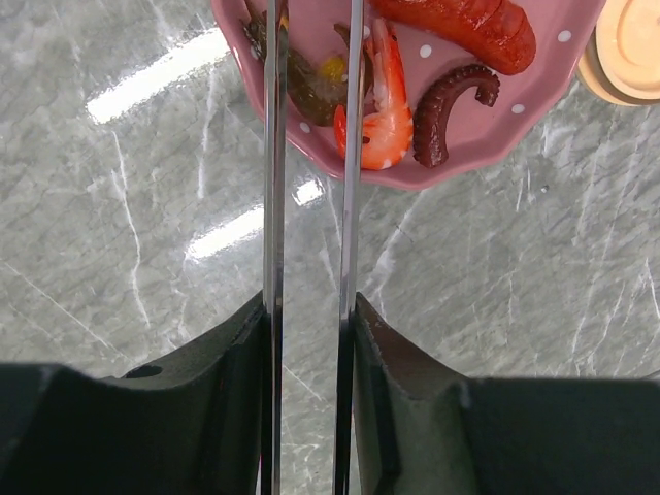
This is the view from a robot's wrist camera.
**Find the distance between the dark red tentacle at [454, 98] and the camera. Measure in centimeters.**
About 21.8 cm.

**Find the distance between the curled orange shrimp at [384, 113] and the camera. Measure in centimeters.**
About 21.6 cm.

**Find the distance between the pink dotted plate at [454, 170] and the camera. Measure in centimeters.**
About 23.6 cm.

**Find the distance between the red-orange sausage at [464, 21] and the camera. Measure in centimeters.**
About 18.9 cm.

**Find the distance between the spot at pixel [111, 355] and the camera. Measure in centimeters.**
About 28.7 cm.

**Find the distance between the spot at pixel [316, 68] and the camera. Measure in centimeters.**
About 21.0 cm.

